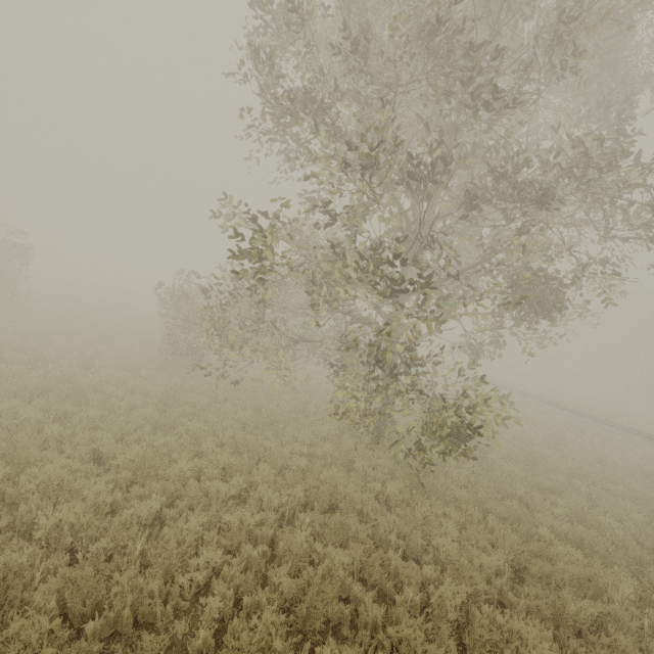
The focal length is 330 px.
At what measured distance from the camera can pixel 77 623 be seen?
3.97 metres

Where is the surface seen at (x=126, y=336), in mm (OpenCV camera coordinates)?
(-10938, 529, 17812)

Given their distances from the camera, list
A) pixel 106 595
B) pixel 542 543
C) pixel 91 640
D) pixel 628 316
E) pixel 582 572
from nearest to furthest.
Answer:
pixel 91 640 → pixel 106 595 → pixel 582 572 → pixel 542 543 → pixel 628 316

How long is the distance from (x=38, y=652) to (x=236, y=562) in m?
2.41

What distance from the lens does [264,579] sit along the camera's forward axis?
17.0ft

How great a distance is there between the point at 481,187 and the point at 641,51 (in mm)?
8072

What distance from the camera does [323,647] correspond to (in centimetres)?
436

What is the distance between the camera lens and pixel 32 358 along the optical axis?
1165 cm

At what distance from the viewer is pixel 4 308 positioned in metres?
19.2

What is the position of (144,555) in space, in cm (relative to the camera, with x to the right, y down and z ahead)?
(-281, 351, 503)

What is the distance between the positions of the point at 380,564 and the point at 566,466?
32.9 feet

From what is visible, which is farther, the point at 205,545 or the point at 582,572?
the point at 582,572

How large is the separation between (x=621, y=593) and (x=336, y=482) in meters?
5.69

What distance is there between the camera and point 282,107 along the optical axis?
5.93m

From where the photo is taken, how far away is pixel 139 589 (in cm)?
438

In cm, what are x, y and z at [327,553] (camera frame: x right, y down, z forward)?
(1, 386, 558)

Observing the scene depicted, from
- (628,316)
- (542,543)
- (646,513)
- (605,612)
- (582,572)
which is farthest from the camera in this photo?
(628,316)

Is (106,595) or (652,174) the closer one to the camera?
(106,595)

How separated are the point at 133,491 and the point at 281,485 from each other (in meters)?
3.00

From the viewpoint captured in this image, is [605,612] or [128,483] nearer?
[605,612]
